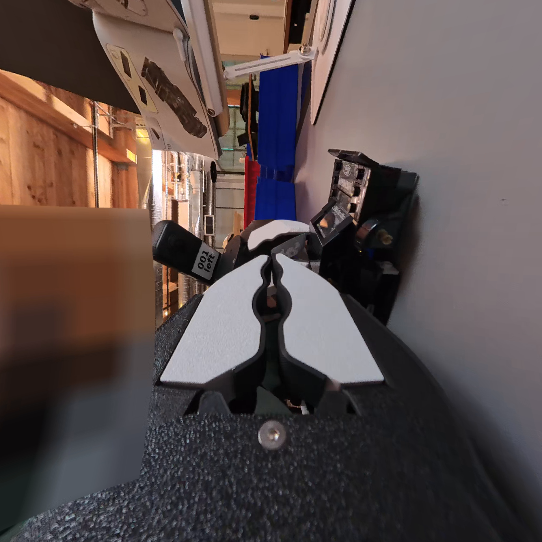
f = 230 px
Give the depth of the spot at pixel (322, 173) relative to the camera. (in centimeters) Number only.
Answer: 30.8
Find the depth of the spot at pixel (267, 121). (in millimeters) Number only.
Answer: 619
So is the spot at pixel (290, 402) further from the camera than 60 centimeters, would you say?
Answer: nope
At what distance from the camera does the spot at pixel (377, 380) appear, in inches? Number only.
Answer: 2.5
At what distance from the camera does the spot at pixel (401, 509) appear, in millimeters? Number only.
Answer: 40
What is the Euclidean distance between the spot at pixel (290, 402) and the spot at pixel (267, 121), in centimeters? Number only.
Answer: 65.8
